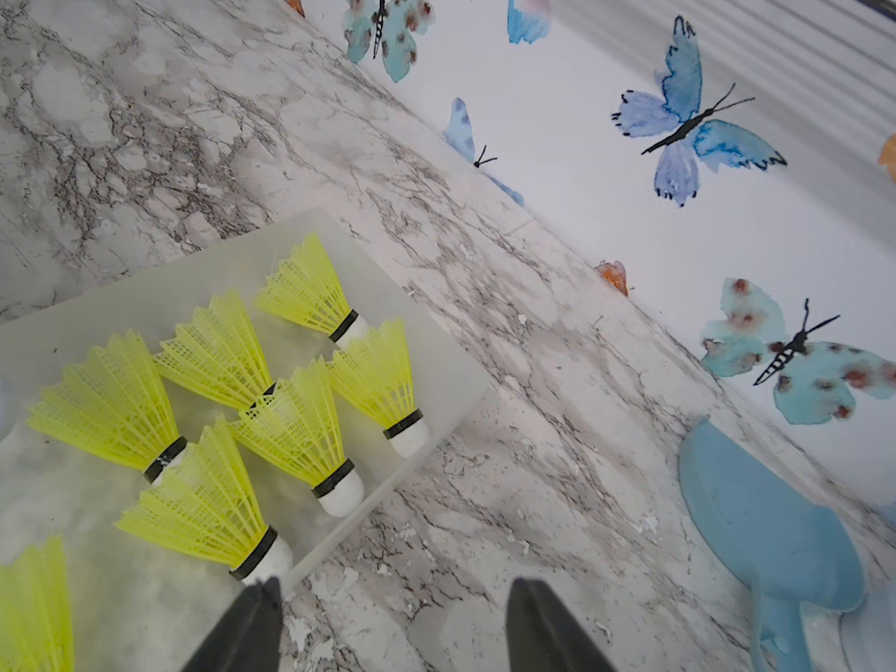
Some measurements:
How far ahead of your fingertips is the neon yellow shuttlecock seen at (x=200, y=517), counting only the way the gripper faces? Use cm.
About 8.8 centimetres along the axis.
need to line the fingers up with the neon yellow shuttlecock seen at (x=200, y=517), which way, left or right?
Confirmed: left.
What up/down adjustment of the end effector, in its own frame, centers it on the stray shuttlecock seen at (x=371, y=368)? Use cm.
For the arm to point straight at the stray shuttlecock seen at (x=371, y=368), its up/down shift in the tool frame is 5.3 centimetres down.
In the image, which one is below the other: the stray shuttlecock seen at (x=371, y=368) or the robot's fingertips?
In the image, the robot's fingertips are below the stray shuttlecock seen at (x=371, y=368).
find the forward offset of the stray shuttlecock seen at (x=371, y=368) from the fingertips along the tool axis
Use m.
About 0.185 metres along the axis.
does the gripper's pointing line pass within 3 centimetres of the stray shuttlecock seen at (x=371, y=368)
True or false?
False
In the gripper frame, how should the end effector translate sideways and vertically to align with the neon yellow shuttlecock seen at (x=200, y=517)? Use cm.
It's 7.9 centimetres to the left and 6.6 centimetres down.
